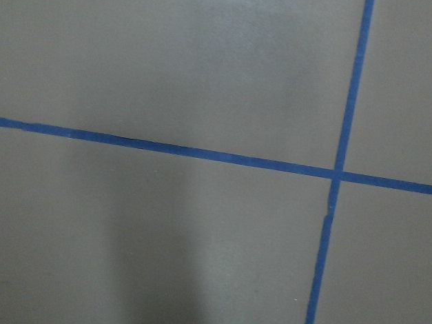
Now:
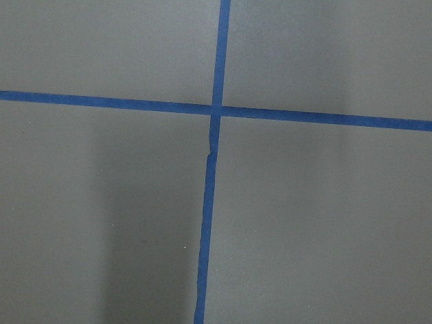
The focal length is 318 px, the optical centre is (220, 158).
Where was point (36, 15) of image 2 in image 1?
[147, 62]
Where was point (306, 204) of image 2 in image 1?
[390, 265]
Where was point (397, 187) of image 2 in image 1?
out of view
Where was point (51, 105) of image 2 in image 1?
[155, 152]
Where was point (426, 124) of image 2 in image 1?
out of view
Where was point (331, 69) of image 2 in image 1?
[425, 143]
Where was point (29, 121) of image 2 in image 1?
[132, 166]
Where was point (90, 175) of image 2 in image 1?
[189, 222]
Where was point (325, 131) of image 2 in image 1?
[414, 199]
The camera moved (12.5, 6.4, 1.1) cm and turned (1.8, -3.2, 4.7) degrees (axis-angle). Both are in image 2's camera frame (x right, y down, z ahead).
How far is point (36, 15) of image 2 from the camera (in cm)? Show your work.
Same point in image 1: (147, 62)
Lens distortion: small
With the camera's turn undone = (147, 62) rotated by (-1.8, 3.2, -4.7) degrees = (159, 79)
Shift in x = 159 − 36 = 123 px
Pixels from centre = 159 − 220 = -61 px
Depth = (focal length × move right − pixels from centre × move ahead) / shift = (318 × 12.5 − (-61) × 1.1) / 123 = (3975 − (-67.1)) / 123 = 4042.1 / 123 = 32.9 cm
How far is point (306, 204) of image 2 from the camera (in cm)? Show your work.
Same point in image 1: (390, 265)
Lens distortion: small
With the camera's turn undone = (390, 265) rotated by (-1.8, 3.2, -4.7) degrees = (425, 264)
Shift in x = 425 − 306 = 119 px
Pixels from centre = 425 − 220 = 205 px
Depth = (focal length × move right − pixels from centre × move ahead) / shift = (318 × 12.5 − 205 × 1.1) / 119 = (3975 − 225.5) / 119 = 3749.5 / 119 = 31.5 cm
